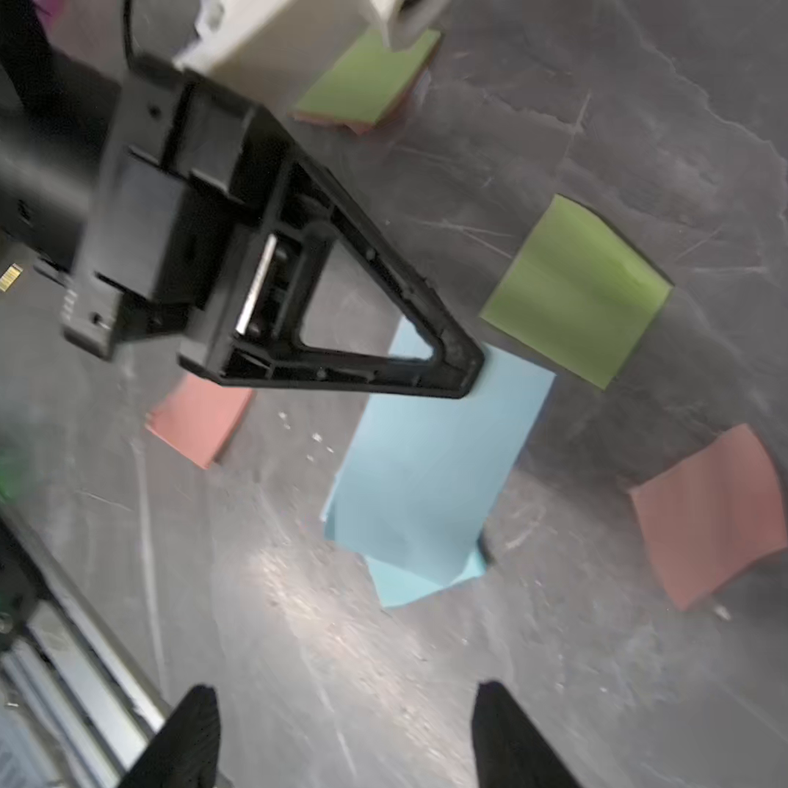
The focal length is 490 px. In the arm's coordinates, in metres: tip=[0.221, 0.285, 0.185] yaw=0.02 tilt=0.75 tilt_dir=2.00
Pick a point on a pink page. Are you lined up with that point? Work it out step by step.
Pink page: at (709, 509)
Where the gripper would land if it went straight down: (454, 609)
Offset right in the image ~ 0.116 m
Offset up in the image ~ 0.046 m
Image right, in the arm's axes = (cos(yaw), sin(yaw)) = (cos(0.02), sin(0.02)) = (1.000, 0.020)
Image up, in the arm's axes = (-sin(yaw), cos(yaw)) = (-0.020, 1.000)
Move = offset right * image right + offset up * image up = 0.116 * (1.000, 0.020) + 0.046 * (-0.020, 1.000) = (0.115, 0.048) m
Target = tip + move = (0.221, 0.285) + (0.115, 0.048) = (0.336, 0.333) m
Distance to move = sqrt(0.115**2 + 0.048**2) = 0.125 m
Lined up (within 0.02 m)? 0.125 >= 0.02, so no
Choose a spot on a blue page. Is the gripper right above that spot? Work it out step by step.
Blue page: at (430, 457)
Where the gripper would land if it went straight down: (454, 609)
Offset right in the image ~ 0.010 m, ignoring height (the point only appears left of the landing spot because of the viewpoint)
Offset up in the image ~ 0.056 m
Image right, in the arm's axes = (cos(yaw), sin(yaw)) = (cos(0.02), sin(0.02)) = (1.000, 0.020)
Image up, in the arm's axes = (-sin(yaw), cos(yaw)) = (-0.020, 1.000)
Move = offset right * image right + offset up * image up = 0.010 * (1.000, 0.020) + 0.056 * (-0.020, 1.000) = (0.009, 0.056) m
Target = tip + move = (0.221, 0.285) + (0.009, 0.056) = (0.230, 0.341) m
Distance to move = sqrt(0.009**2 + 0.056**2) = 0.057 m
Lined up (within 0.02 m)? 0.057 >= 0.02, so no
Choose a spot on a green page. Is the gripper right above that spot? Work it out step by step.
Green page: at (577, 298)
Where the gripper would land if it went straight down: (454, 609)
Offset right in the image ~ 0.070 m
Offset up in the image ~ 0.149 m
Image right, in the arm's axes = (cos(yaw), sin(yaw)) = (cos(0.02), sin(0.02)) = (1.000, 0.020)
Image up, in the arm's axes = (-sin(yaw), cos(yaw)) = (-0.020, 1.000)
Move = offset right * image right + offset up * image up = 0.070 * (1.000, 0.020) + 0.149 * (-0.020, 1.000) = (0.067, 0.150) m
Target = tip + move = (0.221, 0.285) + (0.067, 0.150) = (0.288, 0.435) m
Distance to move = sqrt(0.067**2 + 0.150**2) = 0.164 m
Lined up (within 0.02 m)? 0.164 >= 0.02, so no
